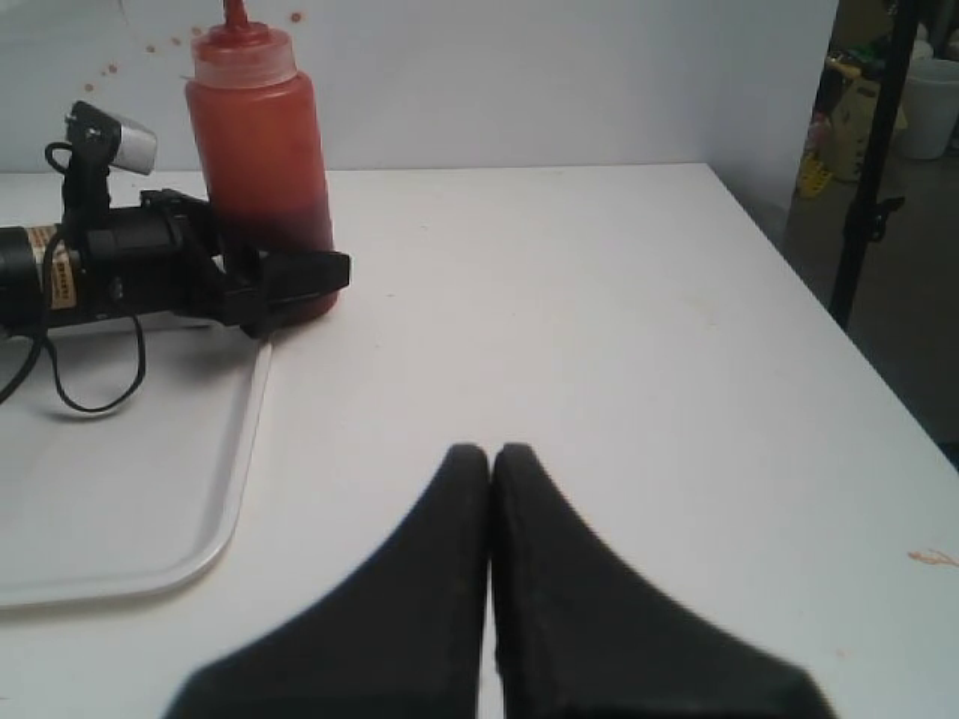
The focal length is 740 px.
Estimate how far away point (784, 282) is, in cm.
53.1
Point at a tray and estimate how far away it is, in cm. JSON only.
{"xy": [120, 495], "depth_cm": 35.2}
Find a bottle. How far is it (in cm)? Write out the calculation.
Position in the image: (264, 135)
Edges: (195, 136), (317, 119)
Apparent size = sqrt((317 - 195)**2 + (136 - 119)**2) = 123 px
Real size ~ 6.9 cm
Depth = focal length * real size / apparent size = 740 * 6.9 / 123 = 41.5 cm
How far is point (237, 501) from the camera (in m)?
0.34
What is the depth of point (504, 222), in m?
0.61
